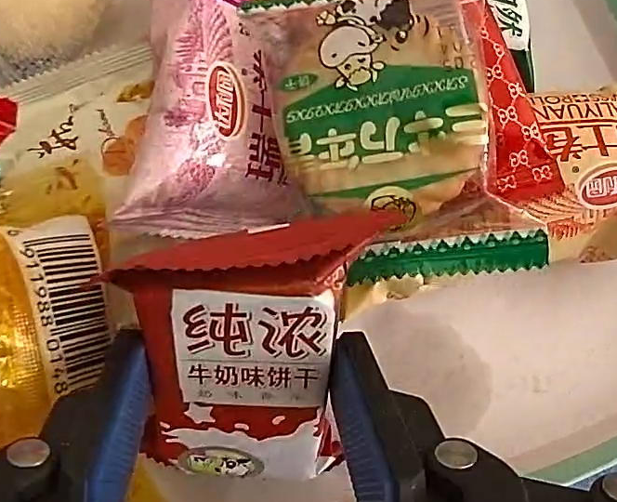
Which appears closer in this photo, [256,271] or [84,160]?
[256,271]

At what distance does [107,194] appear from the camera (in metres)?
0.154

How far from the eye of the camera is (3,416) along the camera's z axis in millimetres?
106

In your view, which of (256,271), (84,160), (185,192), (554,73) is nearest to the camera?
(256,271)

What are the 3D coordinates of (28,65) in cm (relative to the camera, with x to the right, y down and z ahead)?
(-9.0, -6.0, 16.3)

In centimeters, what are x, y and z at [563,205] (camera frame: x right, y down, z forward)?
(6.2, -1.0, 12.9)

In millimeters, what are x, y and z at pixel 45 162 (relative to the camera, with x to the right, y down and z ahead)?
(-80, -26, 159)

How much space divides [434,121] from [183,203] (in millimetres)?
60

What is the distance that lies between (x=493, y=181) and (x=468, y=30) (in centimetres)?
3.4

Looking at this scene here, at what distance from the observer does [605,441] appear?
0.147 m

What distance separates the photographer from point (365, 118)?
12.0 cm

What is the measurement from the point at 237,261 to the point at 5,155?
103 mm

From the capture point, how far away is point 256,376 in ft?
0.365

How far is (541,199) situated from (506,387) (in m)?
0.061

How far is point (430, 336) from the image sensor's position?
164 millimetres

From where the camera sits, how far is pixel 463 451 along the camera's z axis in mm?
83

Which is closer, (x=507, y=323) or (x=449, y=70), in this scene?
(x=449, y=70)

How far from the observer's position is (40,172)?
0.158 meters

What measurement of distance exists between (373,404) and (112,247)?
74mm

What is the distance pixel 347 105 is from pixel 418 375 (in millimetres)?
82

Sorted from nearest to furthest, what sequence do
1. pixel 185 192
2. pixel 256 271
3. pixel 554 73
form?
pixel 256 271
pixel 185 192
pixel 554 73

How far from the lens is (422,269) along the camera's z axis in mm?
124

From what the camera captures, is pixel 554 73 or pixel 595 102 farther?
pixel 554 73
